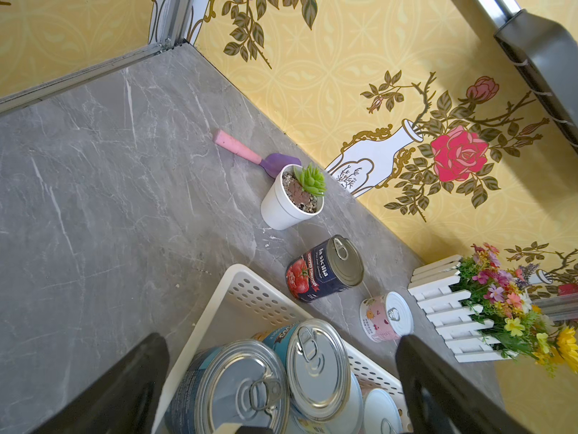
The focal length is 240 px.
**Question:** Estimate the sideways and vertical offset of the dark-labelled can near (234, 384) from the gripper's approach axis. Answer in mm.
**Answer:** left by 37 millimeters and down by 125 millimeters

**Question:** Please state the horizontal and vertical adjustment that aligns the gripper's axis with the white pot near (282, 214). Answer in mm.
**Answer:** right by 7 millimeters and down by 99 millimeters

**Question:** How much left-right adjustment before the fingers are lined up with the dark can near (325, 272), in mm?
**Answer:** right by 68 millimeters

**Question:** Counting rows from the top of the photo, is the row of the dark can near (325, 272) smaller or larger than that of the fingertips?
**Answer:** smaller

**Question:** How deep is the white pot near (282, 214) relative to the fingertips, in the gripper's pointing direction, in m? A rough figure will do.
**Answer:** 0.29 meters

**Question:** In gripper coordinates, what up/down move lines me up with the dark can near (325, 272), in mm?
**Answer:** down by 139 millimeters

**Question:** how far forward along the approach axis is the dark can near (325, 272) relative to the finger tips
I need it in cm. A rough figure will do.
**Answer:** 21 centimeters

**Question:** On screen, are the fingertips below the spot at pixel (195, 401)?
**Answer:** no

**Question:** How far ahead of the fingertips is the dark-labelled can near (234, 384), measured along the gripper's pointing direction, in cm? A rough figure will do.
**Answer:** 6 centimeters

